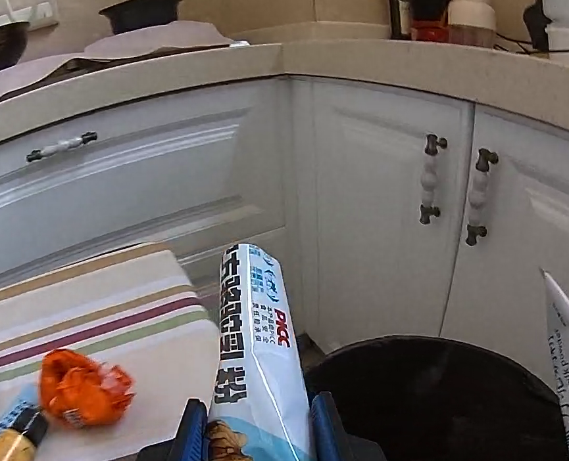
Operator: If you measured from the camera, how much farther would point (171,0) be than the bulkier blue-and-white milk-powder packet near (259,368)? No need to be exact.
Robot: roughly 701 millimeters
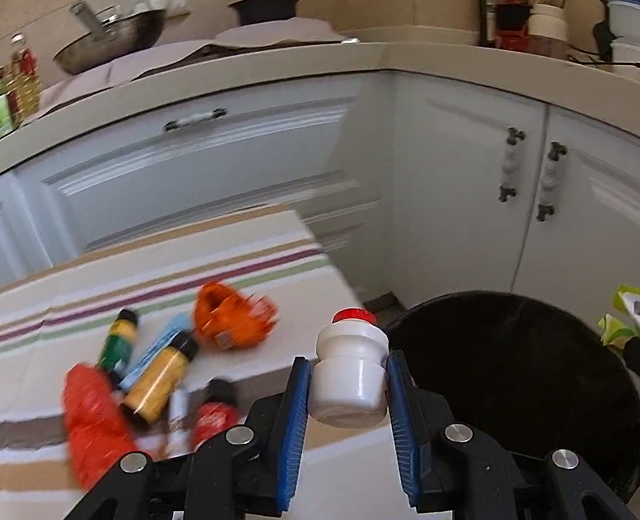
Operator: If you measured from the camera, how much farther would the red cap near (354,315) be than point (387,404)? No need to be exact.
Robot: roughly 25 millimeters
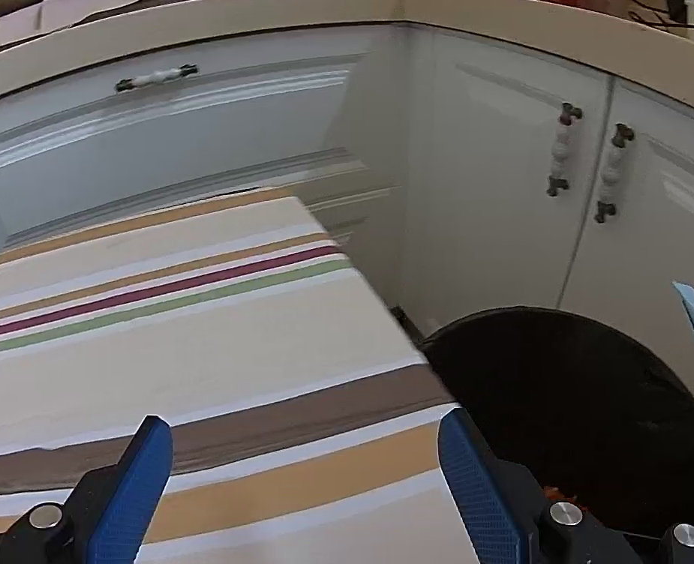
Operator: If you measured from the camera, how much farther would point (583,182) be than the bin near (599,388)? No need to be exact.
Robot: roughly 128 millimeters
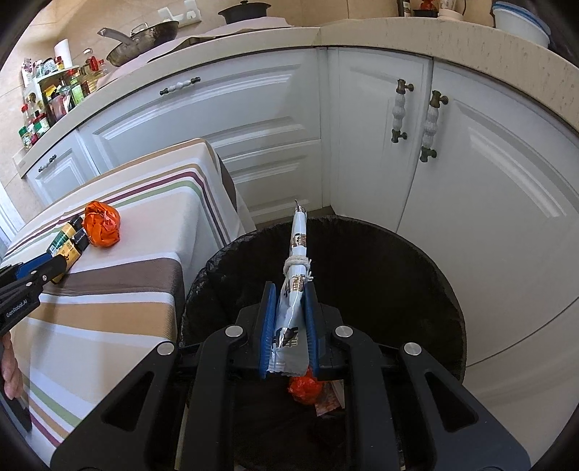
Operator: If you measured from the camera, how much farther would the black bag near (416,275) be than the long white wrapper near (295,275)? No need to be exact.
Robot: roughly 96 millimeters
